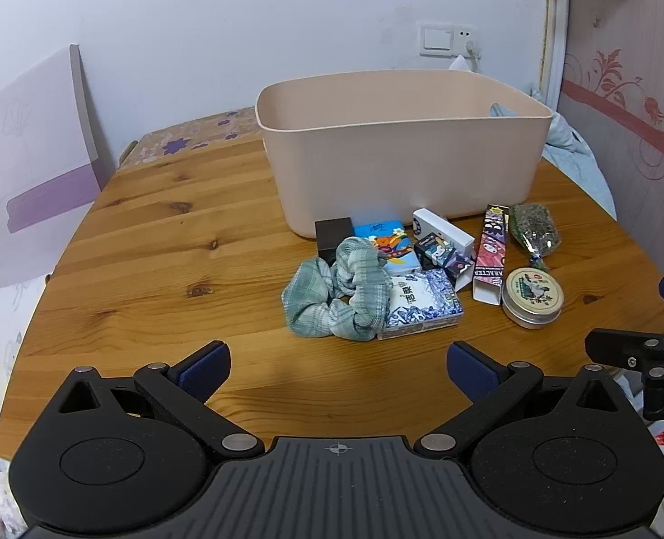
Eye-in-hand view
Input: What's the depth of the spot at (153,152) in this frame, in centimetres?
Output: 57.0 centimetres
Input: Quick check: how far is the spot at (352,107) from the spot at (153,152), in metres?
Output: 0.411 metres
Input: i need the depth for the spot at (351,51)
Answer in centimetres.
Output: 64.1 centimetres
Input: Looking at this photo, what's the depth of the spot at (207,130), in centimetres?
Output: 61.4 centimetres
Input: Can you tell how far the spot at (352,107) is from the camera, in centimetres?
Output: 41.1 centimetres
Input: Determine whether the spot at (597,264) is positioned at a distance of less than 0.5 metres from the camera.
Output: yes
